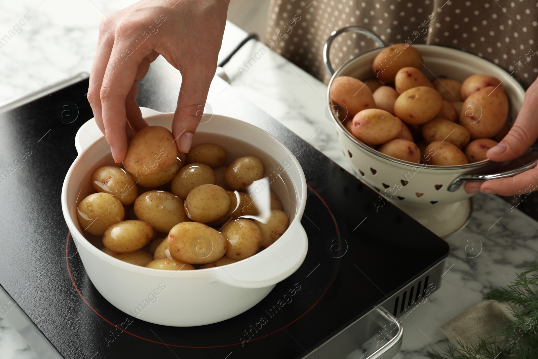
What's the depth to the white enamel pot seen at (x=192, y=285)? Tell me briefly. About 56.0 cm.
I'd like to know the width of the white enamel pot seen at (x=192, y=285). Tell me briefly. My estimate is 18.8 cm.
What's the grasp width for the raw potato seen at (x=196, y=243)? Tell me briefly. Close to 3.4 cm.
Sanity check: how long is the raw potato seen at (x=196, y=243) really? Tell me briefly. I'd guess 4.7 cm.
